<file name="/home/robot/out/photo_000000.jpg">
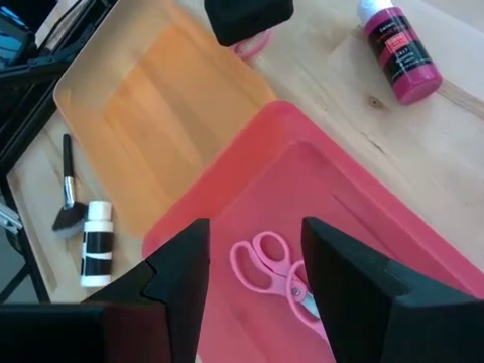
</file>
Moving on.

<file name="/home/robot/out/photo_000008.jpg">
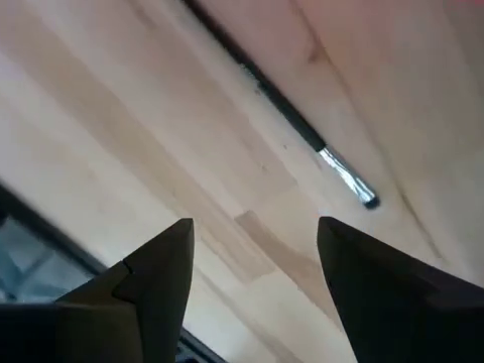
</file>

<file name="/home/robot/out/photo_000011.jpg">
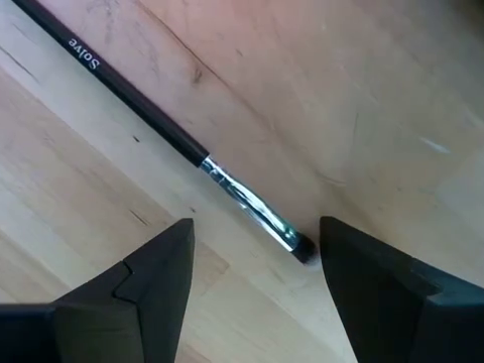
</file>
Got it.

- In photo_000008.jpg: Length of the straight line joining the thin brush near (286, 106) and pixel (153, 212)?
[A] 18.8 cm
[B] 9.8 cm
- B
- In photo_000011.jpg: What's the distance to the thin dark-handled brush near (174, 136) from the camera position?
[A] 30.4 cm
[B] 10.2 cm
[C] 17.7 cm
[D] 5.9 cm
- B
